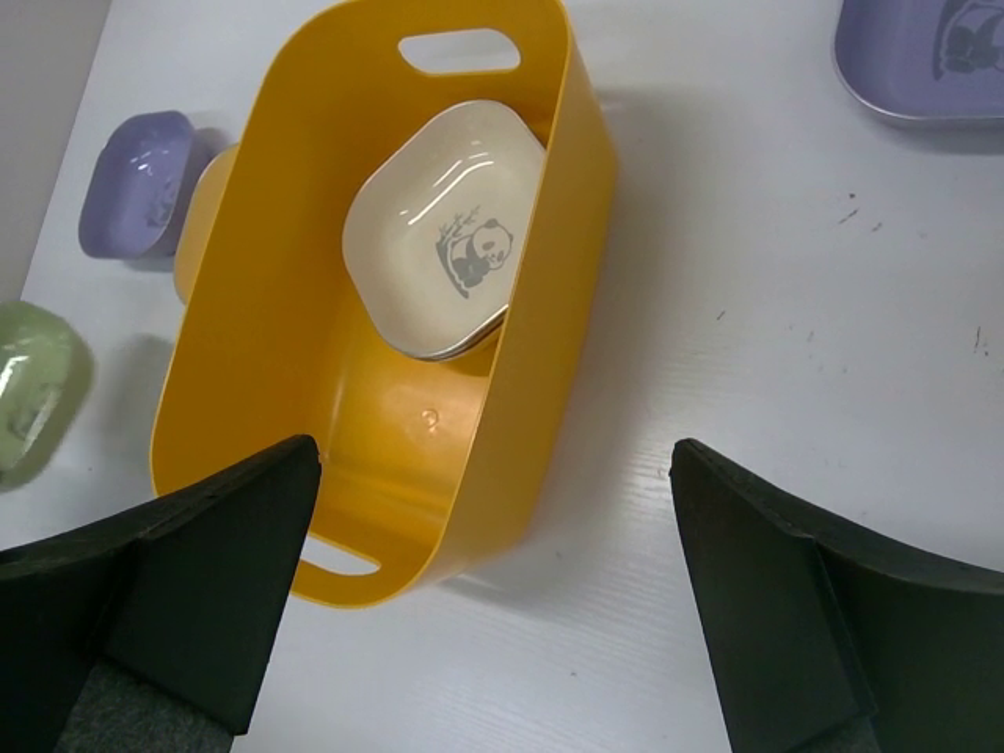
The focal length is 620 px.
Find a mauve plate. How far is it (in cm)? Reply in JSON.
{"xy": [921, 61], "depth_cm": 31.6}
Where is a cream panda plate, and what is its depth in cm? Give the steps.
Location: (436, 223)
Endpoints: (403, 351), (469, 102)
Size in pixels = √((469 − 403)² + (351 − 102)²) = 258 px
Physical size ≈ 15.2 cm
Distance from the camera = focal length × physical size ÷ size in pixels = 620 × 15.2 ÷ 258 = 36.5 cm
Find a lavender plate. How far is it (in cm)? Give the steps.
Location: (151, 163)
Endpoints: (116, 257), (171, 112)
Size in pixels = √((171 − 116)² + (257 − 112)²) = 155 px
Physical size ≈ 14.8 cm
Distance from the camera = focal length × physical size ÷ size in pixels = 620 × 14.8 ÷ 155 = 59.2 cm
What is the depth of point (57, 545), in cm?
8.1
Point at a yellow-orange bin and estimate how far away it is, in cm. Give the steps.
Location: (433, 447)
Endpoints: (210, 236), (580, 342)
Size in pixels = √((580 − 210)² + (342 − 236)²) = 385 px
Physical size ≈ 22.6 cm
Distance from the camera = focal length × physical size ÷ size in pixels = 620 × 22.6 ÷ 385 = 36.4 cm
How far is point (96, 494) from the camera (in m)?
0.541
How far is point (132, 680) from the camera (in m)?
0.078
